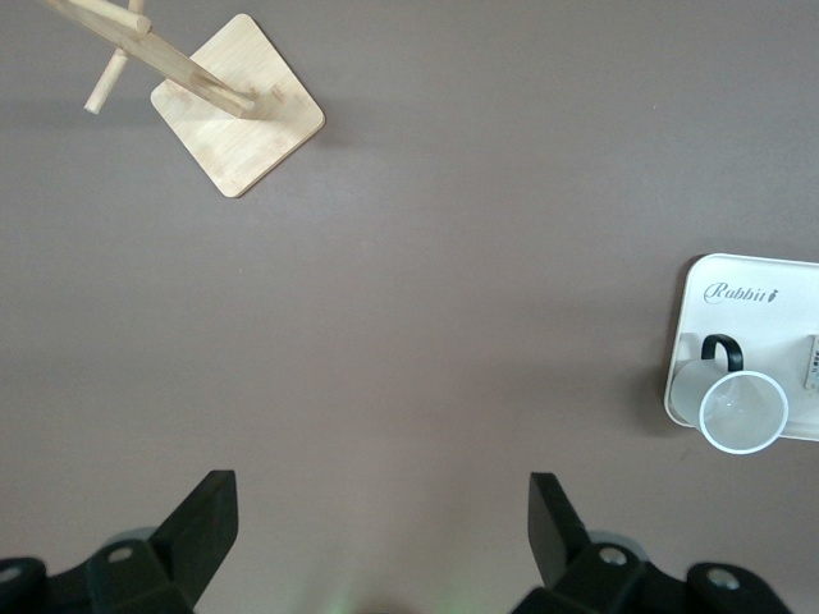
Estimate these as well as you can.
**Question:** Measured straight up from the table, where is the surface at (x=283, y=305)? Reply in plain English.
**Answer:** Its height is 0 mm.

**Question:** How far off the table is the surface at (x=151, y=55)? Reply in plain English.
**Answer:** It's 209 mm up.

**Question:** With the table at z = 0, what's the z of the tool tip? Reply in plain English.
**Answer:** The tips are 476 mm up.

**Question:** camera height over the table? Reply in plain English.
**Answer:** It's 628 mm up.

